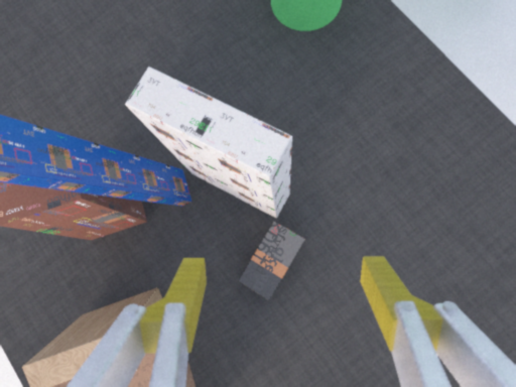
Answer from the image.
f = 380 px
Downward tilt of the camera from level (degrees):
78
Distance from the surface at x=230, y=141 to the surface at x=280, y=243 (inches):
7.1
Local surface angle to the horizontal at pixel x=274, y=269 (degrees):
0
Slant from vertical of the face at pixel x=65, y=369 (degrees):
74
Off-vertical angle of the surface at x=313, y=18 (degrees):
0
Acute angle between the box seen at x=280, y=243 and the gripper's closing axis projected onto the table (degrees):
58
